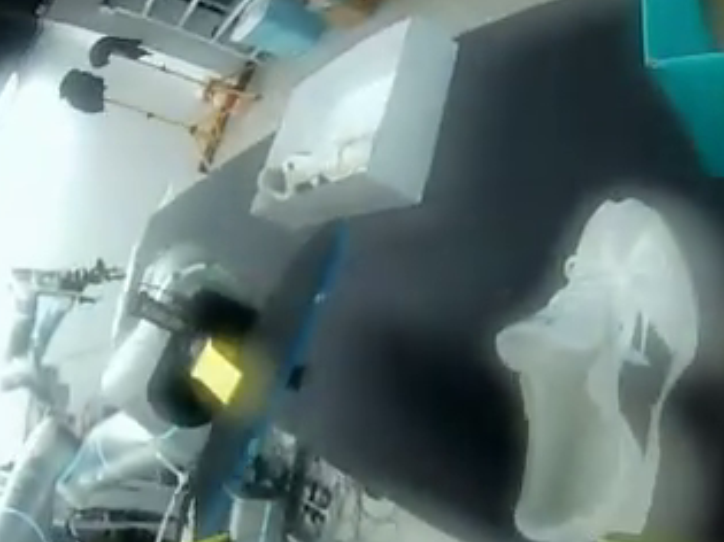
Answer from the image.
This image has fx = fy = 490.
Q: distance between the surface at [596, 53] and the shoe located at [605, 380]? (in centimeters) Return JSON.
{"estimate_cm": 41.2}

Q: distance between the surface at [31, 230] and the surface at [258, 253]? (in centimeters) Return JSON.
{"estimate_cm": 384.2}

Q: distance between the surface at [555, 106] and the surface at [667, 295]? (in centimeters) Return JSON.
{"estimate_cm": 29.9}

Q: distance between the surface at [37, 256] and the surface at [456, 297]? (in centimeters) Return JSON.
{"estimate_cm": 440.3}

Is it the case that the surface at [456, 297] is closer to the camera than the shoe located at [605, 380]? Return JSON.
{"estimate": false}

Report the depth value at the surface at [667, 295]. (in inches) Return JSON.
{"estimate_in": 12.4}

